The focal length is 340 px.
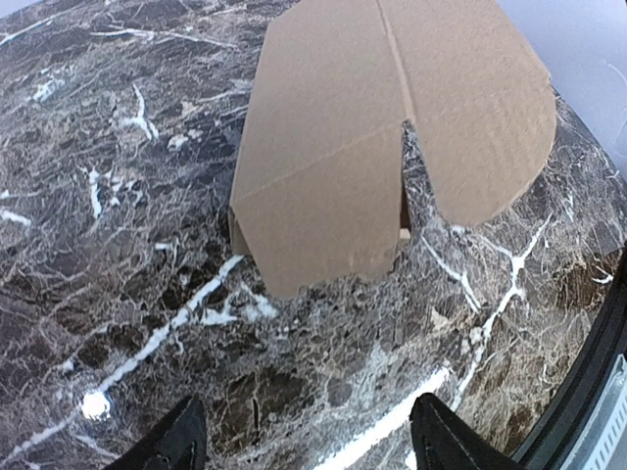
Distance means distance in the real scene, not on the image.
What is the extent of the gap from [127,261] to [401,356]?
17.9 cm

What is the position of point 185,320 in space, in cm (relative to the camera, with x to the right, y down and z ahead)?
(-6.8, 4.8, 17.9)

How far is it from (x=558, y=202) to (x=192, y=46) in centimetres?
42.0

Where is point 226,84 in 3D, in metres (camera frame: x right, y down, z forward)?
(-0.067, -0.130, 0.262)

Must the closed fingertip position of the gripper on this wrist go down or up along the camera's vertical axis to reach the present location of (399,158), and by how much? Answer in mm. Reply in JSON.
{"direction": "up", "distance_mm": 79}

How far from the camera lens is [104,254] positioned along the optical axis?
0.602ft

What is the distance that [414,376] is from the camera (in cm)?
19.2

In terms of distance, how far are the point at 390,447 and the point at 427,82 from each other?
192 millimetres

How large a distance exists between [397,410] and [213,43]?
34.5 cm

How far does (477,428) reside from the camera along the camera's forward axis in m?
0.183

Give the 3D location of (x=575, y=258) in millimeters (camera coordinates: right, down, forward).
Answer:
(282, 23, 272)

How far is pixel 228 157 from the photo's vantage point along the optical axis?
23.1 centimetres

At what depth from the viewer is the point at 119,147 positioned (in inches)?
8.49

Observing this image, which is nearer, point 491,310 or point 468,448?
point 468,448

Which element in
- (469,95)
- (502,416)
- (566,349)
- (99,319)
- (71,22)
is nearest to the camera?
(469,95)

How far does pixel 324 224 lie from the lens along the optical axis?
0.401 feet

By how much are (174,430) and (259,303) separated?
0.123 meters

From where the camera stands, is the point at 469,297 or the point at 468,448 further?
the point at 469,297

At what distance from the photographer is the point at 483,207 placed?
0.081 meters

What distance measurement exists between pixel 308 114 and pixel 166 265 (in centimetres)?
12.1

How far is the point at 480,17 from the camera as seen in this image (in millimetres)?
95

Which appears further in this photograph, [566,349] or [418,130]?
[566,349]

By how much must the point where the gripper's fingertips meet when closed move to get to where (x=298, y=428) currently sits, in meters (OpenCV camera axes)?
(-0.006, 0.053, 0.074)

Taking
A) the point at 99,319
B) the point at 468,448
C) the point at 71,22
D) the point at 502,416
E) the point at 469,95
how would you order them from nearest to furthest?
the point at 468,448 < the point at 469,95 < the point at 99,319 < the point at 502,416 < the point at 71,22

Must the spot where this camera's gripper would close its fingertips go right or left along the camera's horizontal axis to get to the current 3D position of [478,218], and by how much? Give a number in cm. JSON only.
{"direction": "right", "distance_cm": 4.3}

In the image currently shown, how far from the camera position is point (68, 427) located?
0.445ft

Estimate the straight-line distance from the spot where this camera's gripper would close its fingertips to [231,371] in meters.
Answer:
0.094
